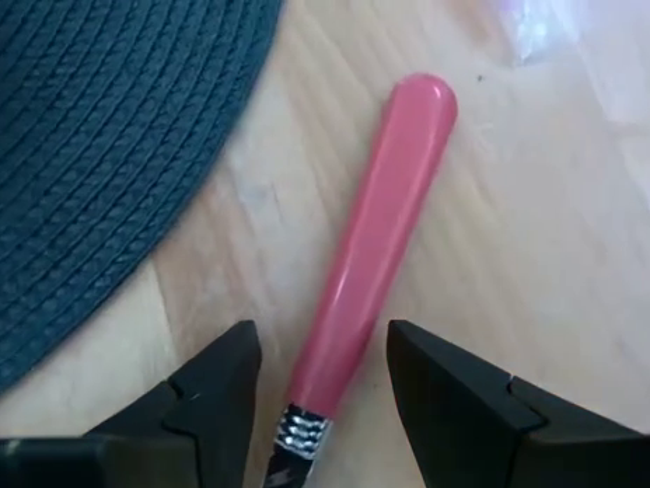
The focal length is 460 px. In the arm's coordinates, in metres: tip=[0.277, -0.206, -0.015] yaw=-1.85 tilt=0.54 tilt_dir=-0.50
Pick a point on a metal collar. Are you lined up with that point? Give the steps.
Metal collar: at (300, 429)
Where the gripper would land: (317, 335)
Gap right in the picture: about -0.007 m
Gap up in the picture: about -0.020 m
Picture right, in the arm's axes = (cos(yaw), sin(yaw)) = (cos(-1.85), sin(-1.85)) = (-0.276, -0.961)
Picture up, in the arm's axes = (-sin(yaw), cos(yaw)) = (0.961, -0.276)
Move = gap right * picture right + gap up * picture up = -0.007 * (-0.276, -0.961) + (-0.020) * (0.961, -0.276) = (-0.017, 0.012) m
Goal = tip + move = (0.277, -0.206) + (-0.017, 0.012) = (0.260, -0.194) m
Length of the move = sqrt((-0.017)^2 + 0.012^2) = 0.021 m
Lined up (within 0.02 m)? 0.021 >= 0.02, so no
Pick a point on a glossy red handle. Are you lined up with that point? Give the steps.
Glossy red handle: at (376, 253)
Where the gripper would land: (317, 335)
Gap right in the picture: about 0.010 m
Gap up in the picture: about 0.017 m
Picture right, in the arm's axes = (cos(yaw), sin(yaw)) = (cos(-1.85), sin(-1.85)) = (-0.276, -0.961)
Picture up, in the arm's axes = (-sin(yaw), cos(yaw)) = (0.961, -0.276)
Move = gap right * picture right + gap up * picture up = 0.010 * (-0.276, -0.961) + 0.017 * (0.961, -0.276) = (0.014, -0.014) m
Goal = tip + move = (0.277, -0.206) + (0.014, -0.014) = (0.291, -0.220) m
Length of the move = sqrt(0.014^2 + (-0.014)^2) = 0.01980 m
Lined up (within 0.02 m)? 0.01980 < 0.02, so yes
